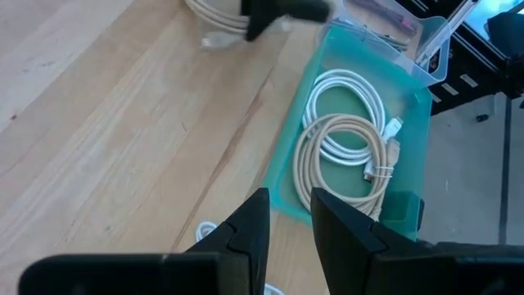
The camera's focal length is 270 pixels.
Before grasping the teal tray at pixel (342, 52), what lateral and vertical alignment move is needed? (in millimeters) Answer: right by 106, then up by 57
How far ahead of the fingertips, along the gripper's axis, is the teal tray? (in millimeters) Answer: 325
